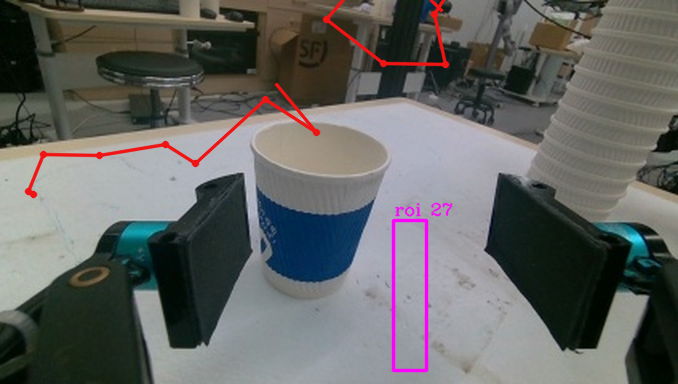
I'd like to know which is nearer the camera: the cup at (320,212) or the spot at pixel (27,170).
cup at (320,212)

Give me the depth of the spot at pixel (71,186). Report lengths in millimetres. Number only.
278

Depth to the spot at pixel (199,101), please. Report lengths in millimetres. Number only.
2393

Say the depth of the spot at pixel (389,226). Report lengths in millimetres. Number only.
302

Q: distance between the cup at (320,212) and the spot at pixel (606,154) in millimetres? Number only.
244

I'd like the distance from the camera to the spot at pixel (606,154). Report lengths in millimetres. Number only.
271

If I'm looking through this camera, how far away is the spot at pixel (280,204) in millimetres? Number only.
176

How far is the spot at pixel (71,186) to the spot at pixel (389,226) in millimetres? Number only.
264

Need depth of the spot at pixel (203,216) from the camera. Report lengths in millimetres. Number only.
79

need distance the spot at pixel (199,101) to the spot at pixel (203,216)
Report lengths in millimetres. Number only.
2575

